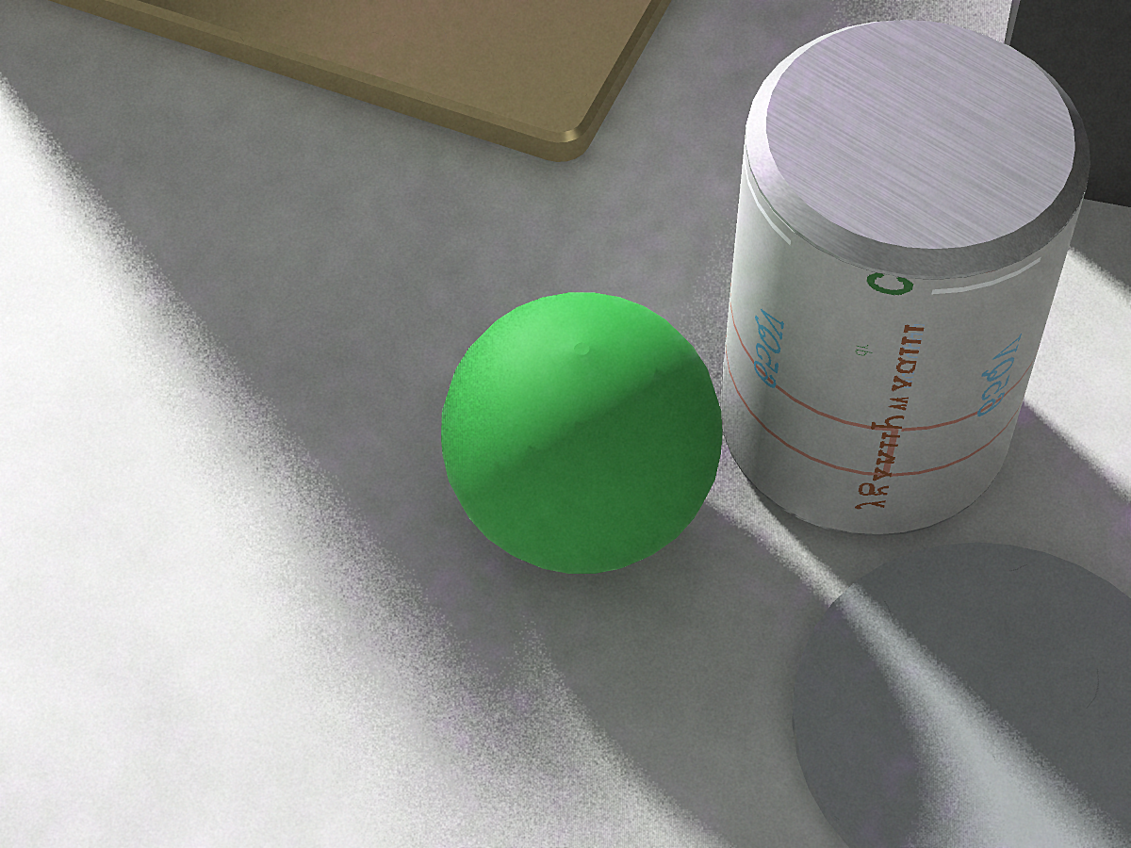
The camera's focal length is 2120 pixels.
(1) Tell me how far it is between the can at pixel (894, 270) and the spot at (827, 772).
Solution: 121 mm
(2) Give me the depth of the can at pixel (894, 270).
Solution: 437 mm
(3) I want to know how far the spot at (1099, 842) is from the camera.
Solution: 474 mm
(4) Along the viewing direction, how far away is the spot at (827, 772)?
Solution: 484 mm
